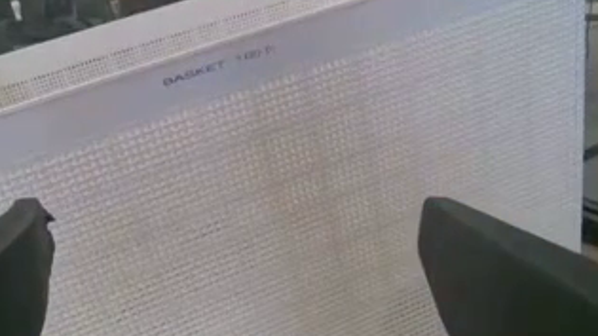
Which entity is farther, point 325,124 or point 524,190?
point 524,190

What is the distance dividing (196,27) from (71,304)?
1.121 ft

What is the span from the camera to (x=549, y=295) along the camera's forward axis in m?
0.08

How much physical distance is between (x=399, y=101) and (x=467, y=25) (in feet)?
0.17

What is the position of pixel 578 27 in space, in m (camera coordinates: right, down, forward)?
(0.148, -0.076, 0.355)

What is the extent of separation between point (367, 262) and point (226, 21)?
0.31 m

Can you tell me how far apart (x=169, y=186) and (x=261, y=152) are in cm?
4.6

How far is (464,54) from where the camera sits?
325 millimetres

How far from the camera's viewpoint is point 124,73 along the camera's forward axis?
249mm

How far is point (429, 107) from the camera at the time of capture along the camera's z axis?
327 millimetres

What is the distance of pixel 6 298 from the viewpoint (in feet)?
0.25

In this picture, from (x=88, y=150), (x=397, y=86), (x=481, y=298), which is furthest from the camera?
(x=397, y=86)

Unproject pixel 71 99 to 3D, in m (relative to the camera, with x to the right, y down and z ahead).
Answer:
(-0.095, -0.028, 0.244)

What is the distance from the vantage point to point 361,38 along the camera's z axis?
29.5 cm

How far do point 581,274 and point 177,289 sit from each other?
23.7 centimetres

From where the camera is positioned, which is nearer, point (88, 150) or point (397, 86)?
point (88, 150)

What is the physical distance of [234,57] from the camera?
0.27 meters

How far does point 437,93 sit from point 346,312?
0.13 meters

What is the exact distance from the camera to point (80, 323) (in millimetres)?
281

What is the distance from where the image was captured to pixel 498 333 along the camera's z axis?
0.306ft

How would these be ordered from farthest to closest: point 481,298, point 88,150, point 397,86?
1. point 397,86
2. point 88,150
3. point 481,298

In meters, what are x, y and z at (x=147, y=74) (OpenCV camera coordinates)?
(-0.065, -0.040, 0.254)
